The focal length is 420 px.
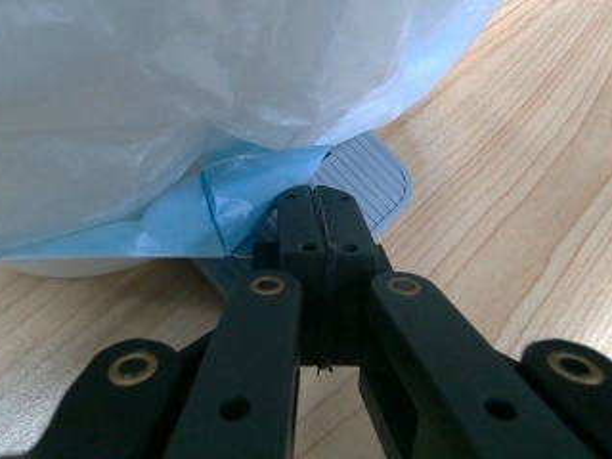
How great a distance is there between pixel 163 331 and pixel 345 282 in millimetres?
57

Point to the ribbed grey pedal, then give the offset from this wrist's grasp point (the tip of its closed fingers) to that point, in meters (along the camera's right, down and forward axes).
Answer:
(368, 176), offset (0.021, -0.013, 0.029)

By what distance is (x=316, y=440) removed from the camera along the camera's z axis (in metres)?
0.10

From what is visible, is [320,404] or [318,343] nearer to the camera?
[318,343]

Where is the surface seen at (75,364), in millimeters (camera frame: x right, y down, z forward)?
(-60, 35, 104)

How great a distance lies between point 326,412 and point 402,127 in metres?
0.10

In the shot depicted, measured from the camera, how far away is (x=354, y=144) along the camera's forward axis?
0.14m

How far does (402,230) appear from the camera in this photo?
0.445 feet

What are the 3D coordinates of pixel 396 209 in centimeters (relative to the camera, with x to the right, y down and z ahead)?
(2.9, -0.6, 13.6)

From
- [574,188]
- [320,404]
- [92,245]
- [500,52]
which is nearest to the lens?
[92,245]

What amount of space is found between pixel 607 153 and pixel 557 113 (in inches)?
0.93

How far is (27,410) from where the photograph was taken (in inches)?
3.84

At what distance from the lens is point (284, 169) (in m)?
0.10

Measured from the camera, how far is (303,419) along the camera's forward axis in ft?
0.35

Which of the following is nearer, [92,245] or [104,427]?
[104,427]

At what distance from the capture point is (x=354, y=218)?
9.5 cm

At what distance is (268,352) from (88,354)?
0.07 m

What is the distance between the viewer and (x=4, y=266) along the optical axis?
113mm
